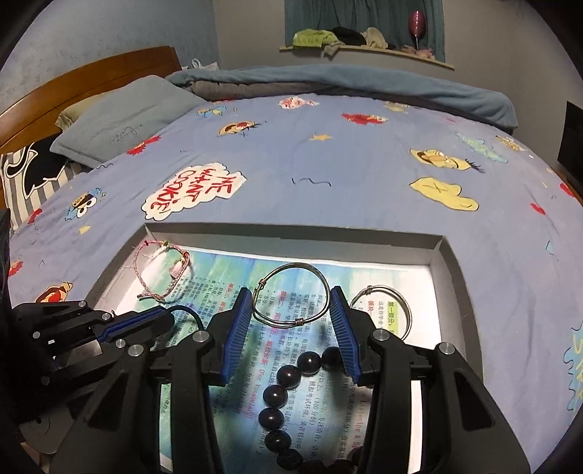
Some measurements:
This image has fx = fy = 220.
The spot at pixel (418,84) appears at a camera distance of 66.8 cm.
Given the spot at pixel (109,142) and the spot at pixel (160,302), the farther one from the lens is the spot at pixel (109,142).
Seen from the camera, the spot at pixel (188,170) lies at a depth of 36.1 cm.
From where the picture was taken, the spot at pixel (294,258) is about 19.0 cm away.
